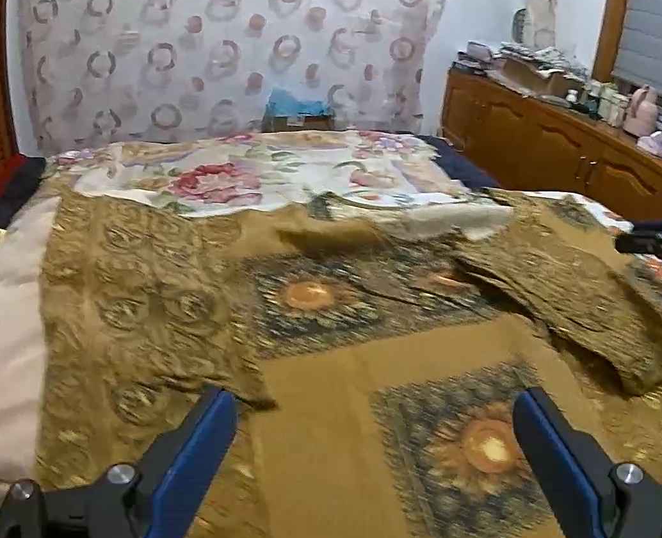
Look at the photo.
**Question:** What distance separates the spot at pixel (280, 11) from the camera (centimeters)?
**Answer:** 165.3 cm.

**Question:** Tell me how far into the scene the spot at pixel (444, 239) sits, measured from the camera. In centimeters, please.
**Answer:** 30.8 cm.

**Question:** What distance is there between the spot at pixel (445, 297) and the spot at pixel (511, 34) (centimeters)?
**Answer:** 248.8 cm.

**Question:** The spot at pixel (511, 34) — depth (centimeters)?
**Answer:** 196.6 cm.

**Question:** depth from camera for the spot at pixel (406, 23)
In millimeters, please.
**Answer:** 1799 mm.

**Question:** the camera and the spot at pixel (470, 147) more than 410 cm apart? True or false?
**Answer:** False.

